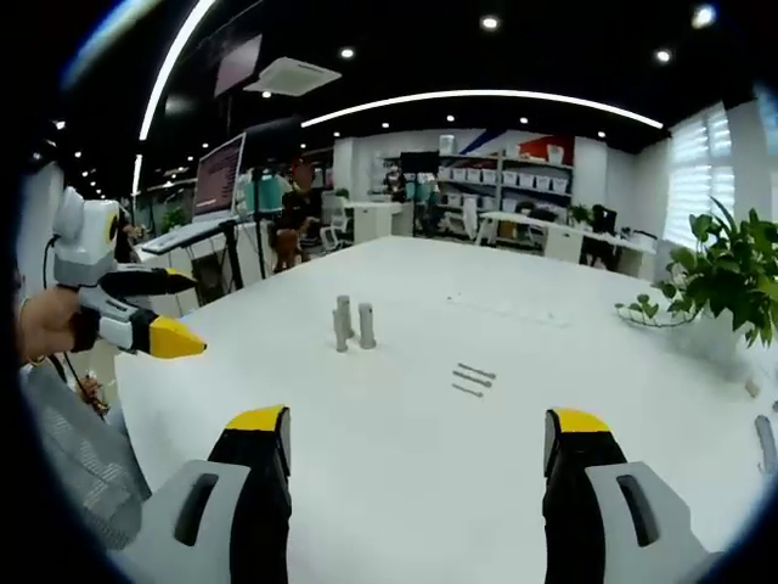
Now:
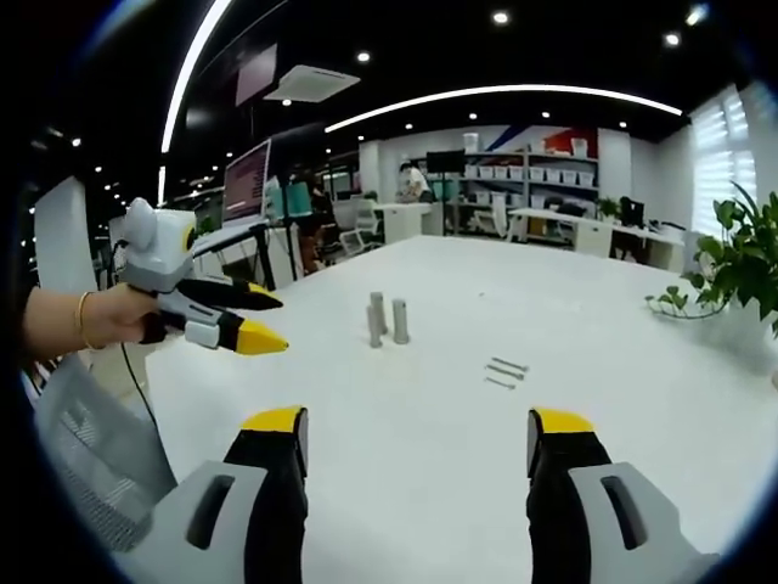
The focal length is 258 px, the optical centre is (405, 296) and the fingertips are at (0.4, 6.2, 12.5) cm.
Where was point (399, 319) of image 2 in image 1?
[365, 324]
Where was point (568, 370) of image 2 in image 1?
[536, 377]
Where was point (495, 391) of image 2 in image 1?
[463, 398]
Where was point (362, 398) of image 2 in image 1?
[329, 404]
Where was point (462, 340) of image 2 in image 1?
[429, 345]
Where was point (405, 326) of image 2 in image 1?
[371, 331]
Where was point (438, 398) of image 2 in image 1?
[405, 404]
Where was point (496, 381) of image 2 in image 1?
[463, 388]
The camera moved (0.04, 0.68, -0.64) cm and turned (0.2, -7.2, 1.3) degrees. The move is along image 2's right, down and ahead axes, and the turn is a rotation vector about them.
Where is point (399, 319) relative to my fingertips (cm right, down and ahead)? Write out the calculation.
Match in image 1: (365, 324)
Lens distortion: small
With the camera's turn undone = (365, 324) rotated by (-0.2, 7.2, -1.3) degrees = (398, 325)
Shift in y = 325 − 319 = 6 px, too small to triangulate
Estimated depth ≈ 36.4 cm
Right of the camera = (x − centre x) × depth / focal length = (399 − 405) × 36.4 / 258 = -0.8 cm
Down from the camera = (y − centre y) × depth / focal length = (319 − 296) × 36.4 / 258 = 3.2 cm
From the fingertips = (right, down, depth) − fingertips = (-0.8, 3.2, 36.4) − (0.4, 6.2, 12.5) = (-1.2, -3.0, 23.9) cm
Between the fingers? no
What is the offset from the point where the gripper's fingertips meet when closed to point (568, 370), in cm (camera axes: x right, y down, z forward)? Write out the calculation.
Match in image 1: (536, 377)
Lens distortion: too large to triangulate
Estimated depth ≈ 28.2 cm
Right of the camera ≈ 21.5 cm
Down from the camera ≈ 9.8 cm
From the fingertips = (right, down, depth) − fingertips = (21.5, 9.8, 28.2) − (0.4, 6.2, 12.5) = (21.1, 3.6, 15.7) cm
Between the fingers? no
